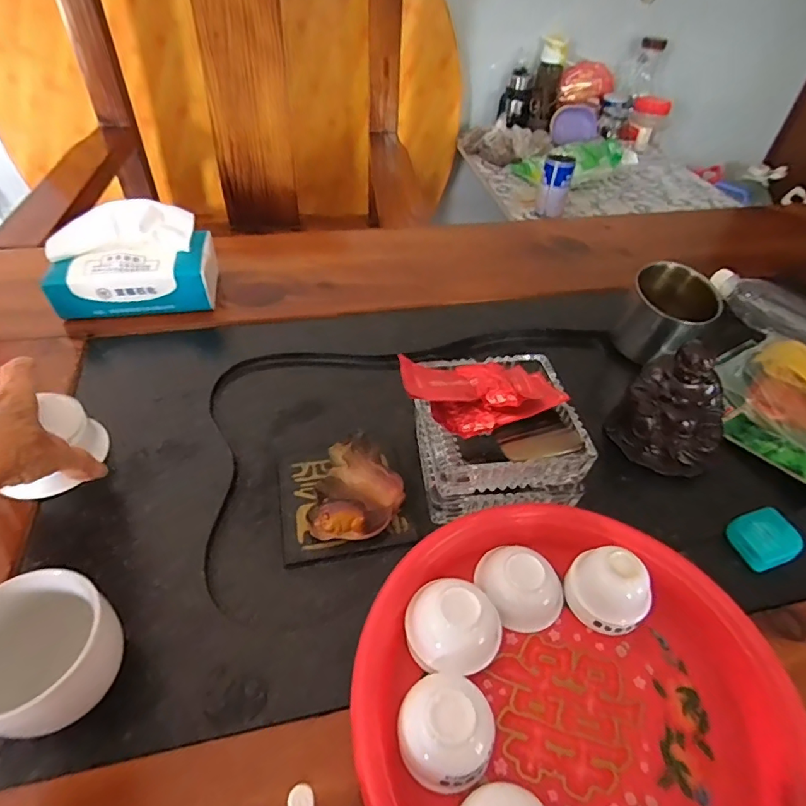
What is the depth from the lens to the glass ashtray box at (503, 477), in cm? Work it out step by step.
Edge pixels: (421, 474), (596, 448)
Actual size parallel to the image plane ≈ 14.8 cm
Size in pixels = √((596 - 421)² + (474 - 448)²) = 177 px
Focal length ≈ 510 px
Depth = focal length × actual size / size in pixels = 510 × 14.8 / 177 = 42.6 cm
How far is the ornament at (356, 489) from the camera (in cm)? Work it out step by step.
Edge pixels: (357, 437), (357, 541)
Actual size parallel to the image plane ≈ 8.0 cm
Size in pixels = 541 - 437 = 104 px
Depth = focal length × actual size / size in pixels = 510 × 8.0 / 104 = 39.2 cm
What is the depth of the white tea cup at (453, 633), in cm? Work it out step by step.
Edge pixels: (404, 627), (502, 627)
Actual size parallel to the image plane ≈ 6.2 cm
Size in pixels = 502 - 404 = 98 px
Depth = focal length × actual size / size in pixels = 510 × 6.2 / 98 = 32.3 cm
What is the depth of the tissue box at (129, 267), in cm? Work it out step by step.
Edge pixels: (40, 284), (219, 272)
Actual size parallel to the image plane ≈ 19.6 cm
Size in pixels = √((219 - 40)² + (284 - 272)²) = 179 px
Depth = focal length × actual size / size in pixels = 510 × 19.6 / 179 = 55.8 cm
